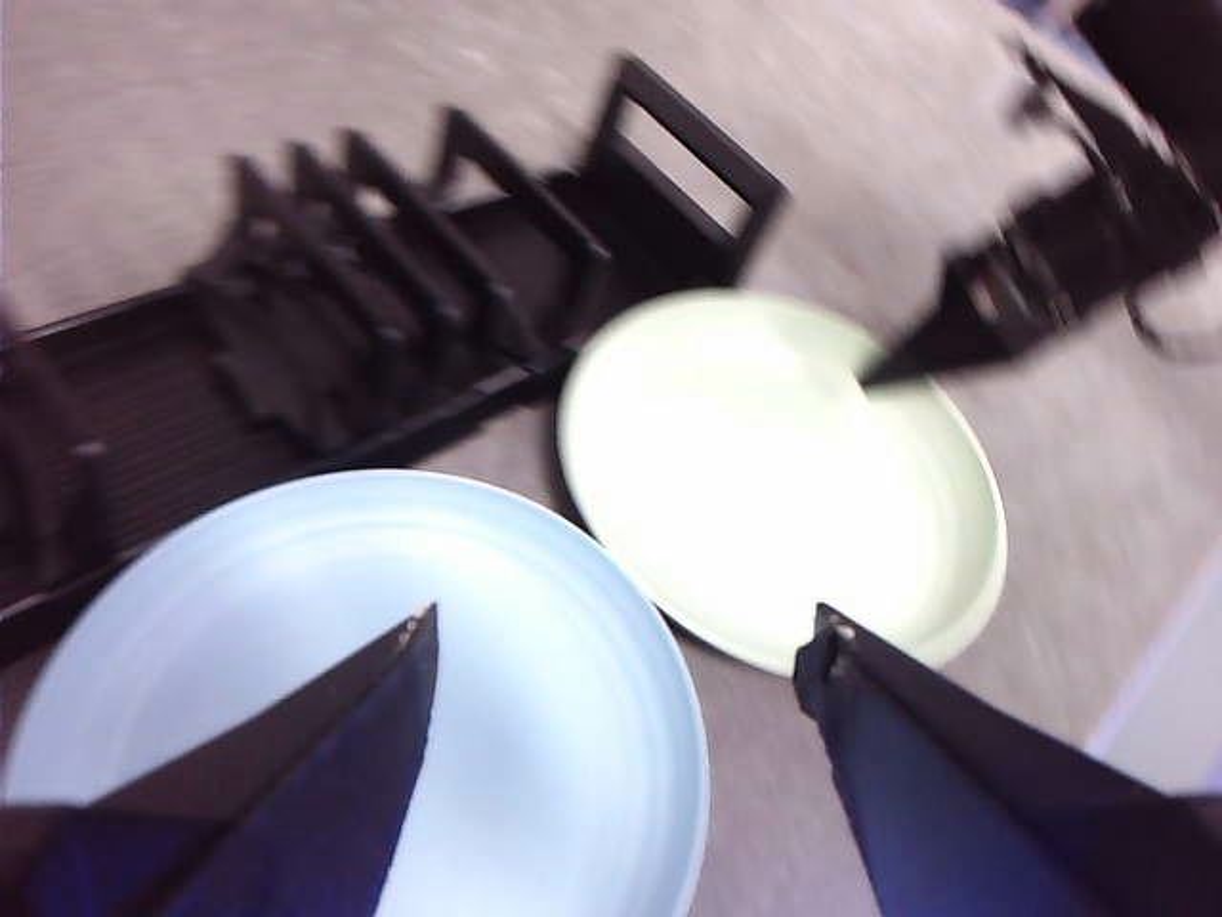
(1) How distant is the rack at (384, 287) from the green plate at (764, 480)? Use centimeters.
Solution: 18.6 centimeters.
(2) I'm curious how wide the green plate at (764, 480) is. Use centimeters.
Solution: 20.6 centimeters.
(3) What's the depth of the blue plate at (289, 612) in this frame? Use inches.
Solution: 12.0 inches.
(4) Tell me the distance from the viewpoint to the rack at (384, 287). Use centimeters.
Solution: 31.5 centimeters.
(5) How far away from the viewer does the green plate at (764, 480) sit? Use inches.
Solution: 15.6 inches.
